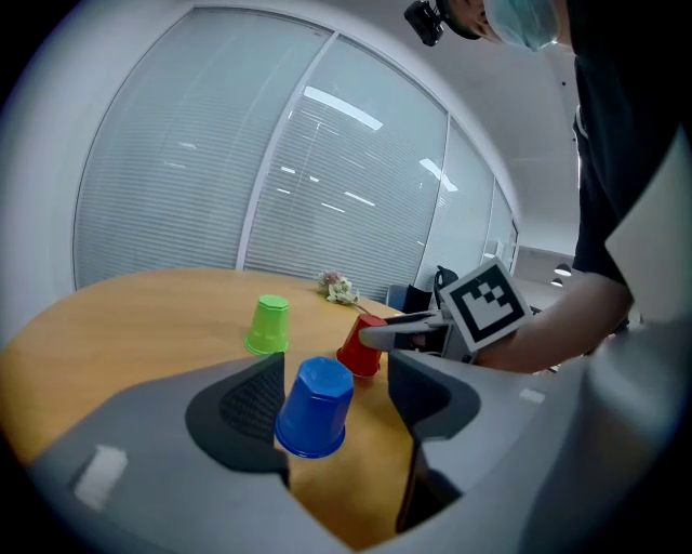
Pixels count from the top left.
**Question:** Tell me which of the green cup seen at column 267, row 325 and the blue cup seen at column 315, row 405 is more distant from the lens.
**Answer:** the green cup

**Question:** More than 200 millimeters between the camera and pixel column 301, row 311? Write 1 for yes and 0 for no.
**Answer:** 1

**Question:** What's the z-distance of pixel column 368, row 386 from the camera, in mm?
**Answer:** 212 millimeters

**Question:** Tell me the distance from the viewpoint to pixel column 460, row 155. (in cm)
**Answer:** 109.3 centimeters

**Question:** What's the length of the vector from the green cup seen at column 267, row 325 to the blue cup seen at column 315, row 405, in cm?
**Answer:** 15.4 centimeters

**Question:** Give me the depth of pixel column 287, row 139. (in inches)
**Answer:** 24.1 inches

